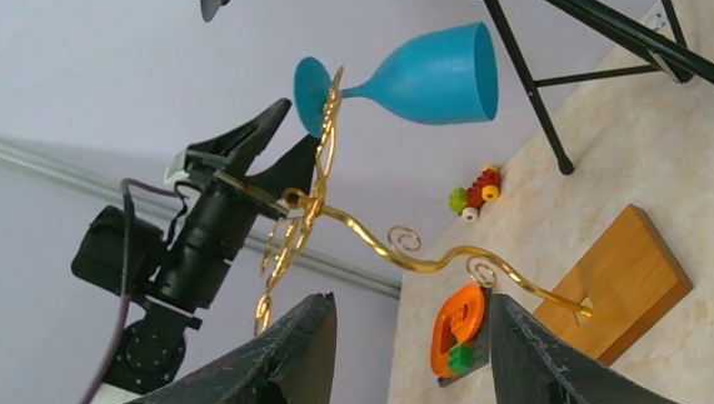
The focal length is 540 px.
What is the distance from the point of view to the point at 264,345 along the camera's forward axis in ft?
0.346

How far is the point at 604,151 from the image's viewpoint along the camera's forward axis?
2.106ft

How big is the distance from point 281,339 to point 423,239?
38.90 inches

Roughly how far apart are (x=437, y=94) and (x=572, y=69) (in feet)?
1.261

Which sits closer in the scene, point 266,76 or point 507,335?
point 507,335

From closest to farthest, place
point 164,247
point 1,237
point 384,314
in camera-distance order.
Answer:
point 164,247 → point 1,237 → point 384,314

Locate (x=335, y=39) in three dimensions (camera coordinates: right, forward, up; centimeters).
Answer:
(-2.7, 79.1, 23.0)

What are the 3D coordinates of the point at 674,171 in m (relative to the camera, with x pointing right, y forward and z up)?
(0.320, 0.512, 0.031)

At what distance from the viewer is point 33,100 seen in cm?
97.9

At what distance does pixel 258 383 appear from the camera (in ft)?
0.286

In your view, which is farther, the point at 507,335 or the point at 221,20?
the point at 221,20

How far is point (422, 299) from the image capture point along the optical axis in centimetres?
102.9

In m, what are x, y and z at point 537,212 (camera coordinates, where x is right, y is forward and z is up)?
(0.255, 0.740, -0.014)

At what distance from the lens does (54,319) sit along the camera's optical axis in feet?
3.064

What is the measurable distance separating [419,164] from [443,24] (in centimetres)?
26.5

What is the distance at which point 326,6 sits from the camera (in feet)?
2.486

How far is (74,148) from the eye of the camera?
105.0 centimetres

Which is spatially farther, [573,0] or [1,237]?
[1,237]

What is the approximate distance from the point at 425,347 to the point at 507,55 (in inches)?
19.67

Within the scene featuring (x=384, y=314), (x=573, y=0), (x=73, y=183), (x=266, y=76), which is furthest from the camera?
(x=384, y=314)

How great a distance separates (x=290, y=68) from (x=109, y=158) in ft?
1.410

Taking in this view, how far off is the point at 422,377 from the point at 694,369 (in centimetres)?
54.1

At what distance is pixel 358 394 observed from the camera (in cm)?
104.9
